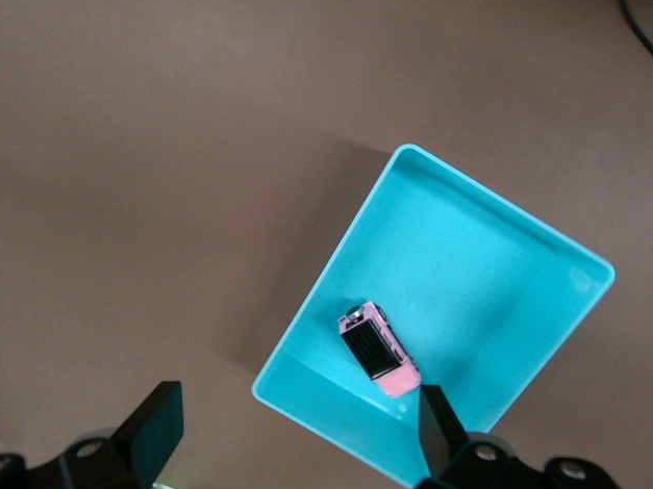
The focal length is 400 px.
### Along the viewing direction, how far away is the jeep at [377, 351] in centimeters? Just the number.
46.9

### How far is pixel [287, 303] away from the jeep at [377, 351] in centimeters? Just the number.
13.2

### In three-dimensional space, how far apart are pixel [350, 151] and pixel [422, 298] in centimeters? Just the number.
19.9

